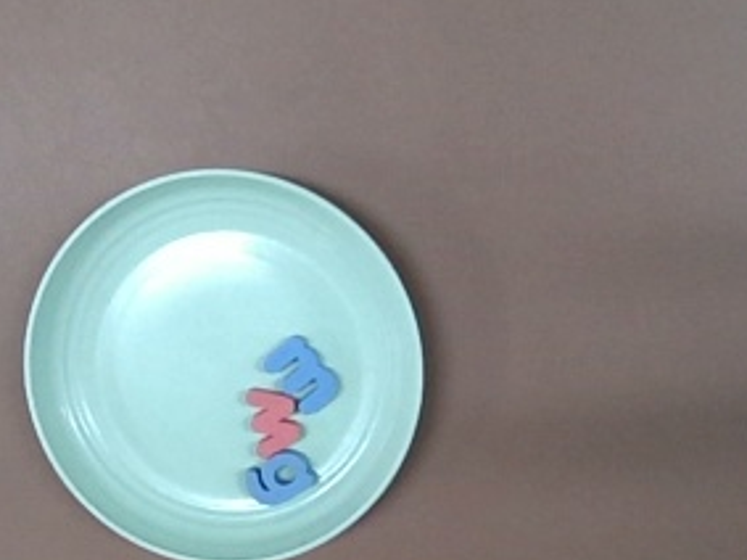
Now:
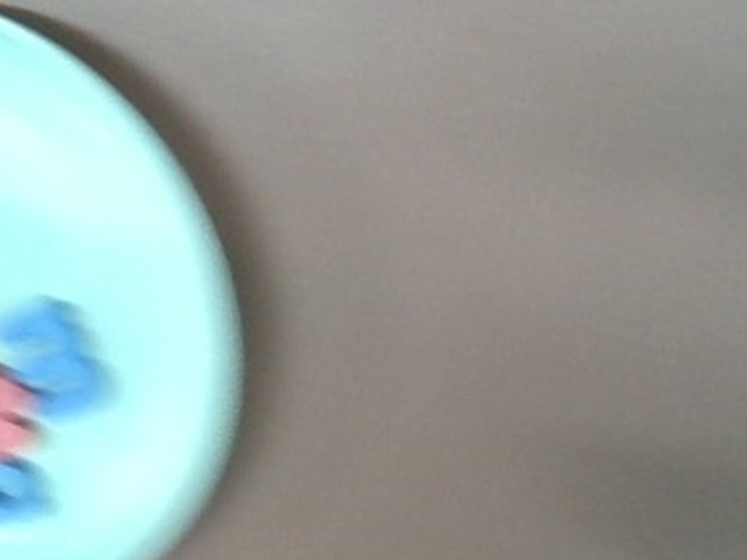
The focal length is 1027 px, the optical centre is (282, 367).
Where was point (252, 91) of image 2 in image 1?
[388, 179]
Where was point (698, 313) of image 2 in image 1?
[676, 228]
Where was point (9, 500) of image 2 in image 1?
[290, 479]
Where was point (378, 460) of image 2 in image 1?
[519, 378]
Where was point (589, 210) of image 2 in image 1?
[596, 188]
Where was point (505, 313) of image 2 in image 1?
[568, 262]
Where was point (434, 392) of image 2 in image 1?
[540, 323]
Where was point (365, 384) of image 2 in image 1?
[498, 332]
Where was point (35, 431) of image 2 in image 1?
[302, 426]
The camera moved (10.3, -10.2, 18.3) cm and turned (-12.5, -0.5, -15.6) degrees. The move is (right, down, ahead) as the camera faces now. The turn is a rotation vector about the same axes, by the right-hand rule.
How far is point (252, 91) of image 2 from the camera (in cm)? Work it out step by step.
In image 1: (388, 179)
Lens distortion: small
With the camera's turn undone = (388, 179) rotated by (12.5, 0.5, 15.6) degrees = (485, -23)
Parallax in x = 485 − 252 = 233 px
Pixels from centre = 485 − 282 = 203 px
Depth = (focal length × move right − pixels from centre × move ahead) / parallax = (1027 × 10.3 − 203 × 18.3) / 233 = (10578.1 − 3714.9) / 233 = 6863.2 / 233 = 29.5 cm
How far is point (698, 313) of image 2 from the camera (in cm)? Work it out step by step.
In image 1: (676, 228)
Lens distortion: small
With the camera's turn undone = (676, 228) rotated by (12.5, 0.5, 15.6) degrees = (759, 112)
Parallax in y = 112 − 313 = -201 px
Pixels from centre = 112 − 367 = -255 px
Depth = (focal length × move down − pixels from centre × move ahead) / parallax = (1027 × (-10.2) − (-255) × 18.3) / (-201) = (-10475.4 − (-4666.5)) / (-201) = -5808.9 / (-201) = 28.9 cm
